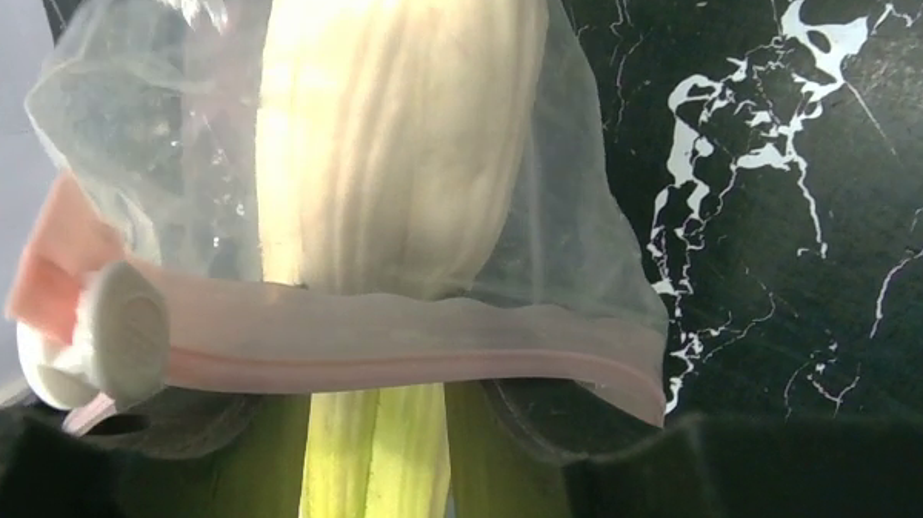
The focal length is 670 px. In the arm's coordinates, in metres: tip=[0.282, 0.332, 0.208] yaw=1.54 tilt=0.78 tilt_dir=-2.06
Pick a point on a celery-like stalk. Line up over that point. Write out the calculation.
Celery-like stalk: at (396, 114)
Spot straight below the gripper: (685, 71)
Error right in the image ≈ 0.010 m, after correcting for the viewing angle (in raw pixels, the point is left of the landing spot)
Error up in the image ≈ 0.048 m, after correcting for the viewing angle (in raw pixels, the point is below the landing spot)
Image right, in the arm's axes = (cos(yaw), sin(yaw)) = (cos(1.54), sin(1.54)) = (0.031, 1.000)
Image up, in the arm's axes = (-sin(yaw), cos(yaw)) = (-1.000, 0.031)
Move = error right × image right + error up × image up = 0.010 × (0.031, 1.000) + 0.048 × (-1.000, 0.031) = (-0.048, 0.011) m
Goal = tip + move = (0.282, 0.332) + (-0.048, 0.011) = (0.234, 0.343) m
Distance to move = √((-0.048)² + 0.011²) = 0.049 m
Lined up to begin with (within 0.02 m)? 0.049 ≥ 0.02, so no
